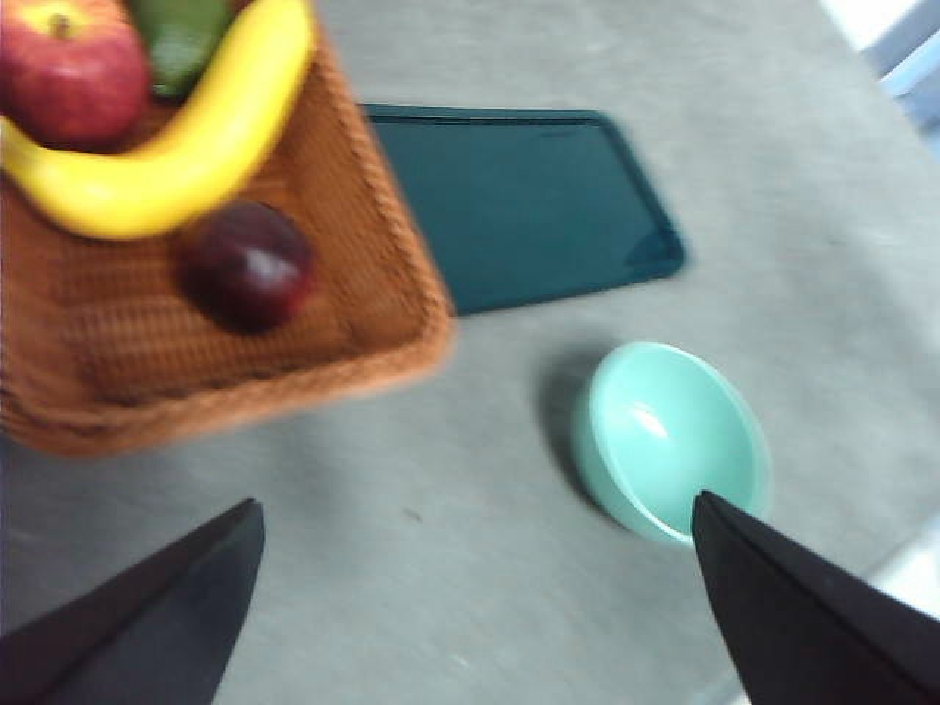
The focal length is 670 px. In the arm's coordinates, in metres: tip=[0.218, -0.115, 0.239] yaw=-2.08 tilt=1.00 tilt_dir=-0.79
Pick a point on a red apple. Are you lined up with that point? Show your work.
Red apple: at (72, 71)
Where the gripper would land if lowered vertically: (282, 677)
Error right in the image ≈ -0.142 m
Error up in the image ≈ 0.221 m
Image right, in the arm's axes = (cos(yaw), sin(yaw)) = (cos(-2.08), sin(-2.08)) = (-0.487, -0.873)
Image up, in the arm's axes = (-sin(yaw), cos(yaw)) = (0.873, -0.487)
Move = error right * image right + error up * image up = -0.142 * (-0.487, -0.873) + 0.221 * (0.873, -0.487) = (0.262, 0.016) m
New position = tip + move = (0.218, -0.115) + (0.262, 0.016) = (0.480, -0.099) m
Distance to move = sqrt(0.262^2 + 0.016^2) = 0.262 m
Lined up (within 0.02 m)? 0.262 >= 0.02, so no
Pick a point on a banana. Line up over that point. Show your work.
Banana: at (184, 140)
Where the gripper would land if lowered vertically: (282, 677)
Error right in the image ≈ -0.095 m
Error up in the image ≈ 0.225 m
Image right, in the arm's axes = (cos(yaw), sin(yaw)) = (cos(-2.08), sin(-2.08)) = (-0.487, -0.873)
Image up, in the arm's axes = (-sin(yaw), cos(yaw)) = (0.873, -0.487)
Move = error right * image right + error up * image up = -0.095 * (-0.487, -0.873) + 0.225 * (0.873, -0.487) = (0.243, -0.027) m
New position = tip + move = (0.218, -0.115) + (0.243, -0.027) = (0.461, -0.142) m
Distance to move = sqrt(0.243^2 + (-0.027)^2) = 0.244 m
Lined up before moving (within 0.02 m)? 0.244 >= 0.02, so no
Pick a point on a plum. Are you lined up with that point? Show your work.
Plum: at (247, 265)
Where the gripper would land if lowered vertically: (282, 677)
Error right in the image ≈ -0.054 m
Error up in the image ≈ 0.156 m
Image right, in the arm's axes = (cos(yaw), sin(yaw)) = (cos(-2.08), sin(-2.08)) = (-0.487, -0.873)
Image up, in the arm's axes = (-sin(yaw), cos(yaw)) = (0.873, -0.487)
Move = error right * image right + error up * image up = -0.054 * (-0.487, -0.873) + 0.156 * (0.873, -0.487) = (0.162, -0.029) m
New position = tip + move = (0.218, -0.115) + (0.162, -0.029) = (0.380, -0.144) m
Distance to move = sqrt(0.162^2 + (-0.029)^2) = 0.165 m
Lined up (within 0.02 m)? 0.165 >= 0.02, so no
